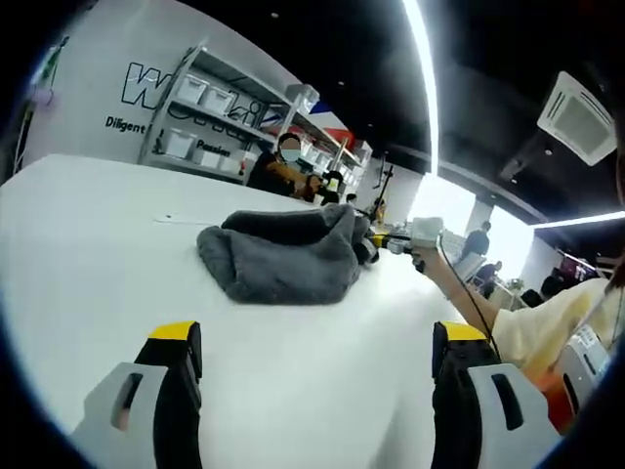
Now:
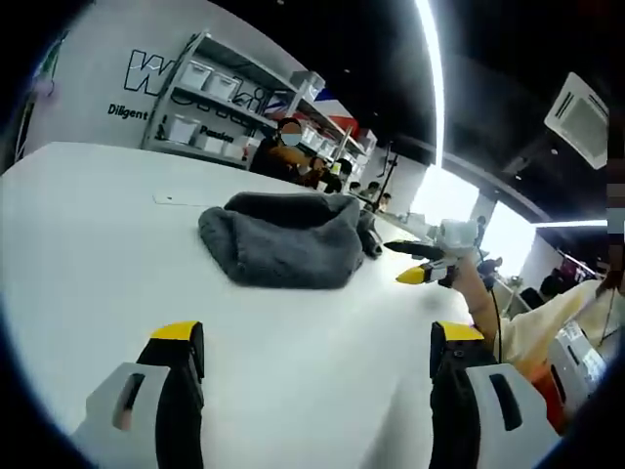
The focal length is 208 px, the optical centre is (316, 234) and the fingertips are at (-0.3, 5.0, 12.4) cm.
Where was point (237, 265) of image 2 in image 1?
[235, 284]
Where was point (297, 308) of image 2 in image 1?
[294, 324]
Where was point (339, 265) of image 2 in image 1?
[335, 281]
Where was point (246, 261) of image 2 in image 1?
[244, 280]
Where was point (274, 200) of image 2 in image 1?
[271, 219]
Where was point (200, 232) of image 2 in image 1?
[199, 250]
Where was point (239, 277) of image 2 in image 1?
[237, 296]
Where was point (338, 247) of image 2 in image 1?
[334, 263]
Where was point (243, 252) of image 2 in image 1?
[241, 271]
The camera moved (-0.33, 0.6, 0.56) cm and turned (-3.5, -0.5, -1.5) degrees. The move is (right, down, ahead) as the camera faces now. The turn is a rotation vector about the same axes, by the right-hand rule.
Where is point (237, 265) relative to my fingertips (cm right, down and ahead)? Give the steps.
Same point in image 1: (235, 284)
Lens distortion: small
Corrected for the turn = (235, 284) rotated by (3.5, 0.5, 1.5) degrees = (237, 269)
Shift in y = 269 − 265 = 4 px, too small to triangulate
Estimated depth ≈ 19.2 cm
Right of the camera ≈ -7.7 cm
Down from the camera ≈ 3.0 cm
Offset = (right, down, depth) − fingertips = (-7.7, 3.0, 19.2) − (-0.3, 5.0, 12.4) = (-7.4, -2.0, 6.8) cm
Would the fingertips close on that exact spot? no
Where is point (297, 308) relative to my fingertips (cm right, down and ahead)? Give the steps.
Same point in image 1: (294, 324)
Lens distortion: small
Corrected for the turn = (294, 324) rotated by (3.5, 0.5, 1.5) degrees = (294, 309)
Shift in x = 294 − 297 = -3 px, too small to triangulate
Estimated depth ≈ 20.0 cm
Right of the camera ≈ -1.9 cm
Down from the camera ≈ 7.5 cm
Offset = (right, down, depth) − fingertips = (-1.9, 7.5, 20.0) − (-0.3, 5.0, 12.4) = (-1.6, 2.5, 7.6) cm
Would the fingertips close on that exact spot? no
